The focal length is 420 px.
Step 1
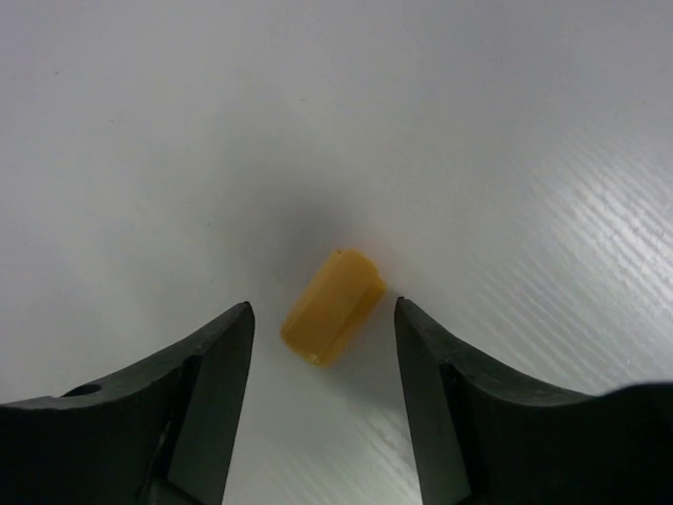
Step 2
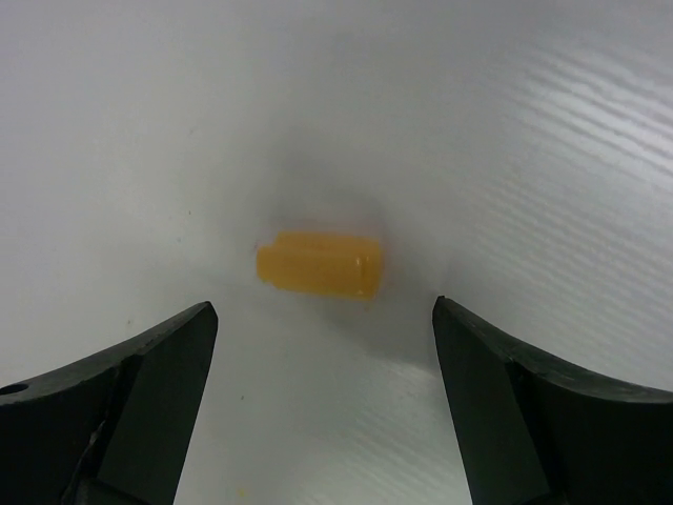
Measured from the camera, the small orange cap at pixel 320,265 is 14.9 cm away.
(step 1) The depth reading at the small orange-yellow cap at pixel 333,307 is 14.1 cm.
